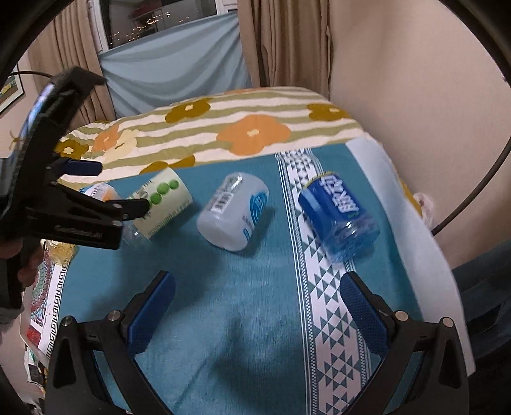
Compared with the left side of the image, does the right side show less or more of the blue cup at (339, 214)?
more
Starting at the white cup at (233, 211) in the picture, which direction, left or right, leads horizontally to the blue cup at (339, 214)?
right
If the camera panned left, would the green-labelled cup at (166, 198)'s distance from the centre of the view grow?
no
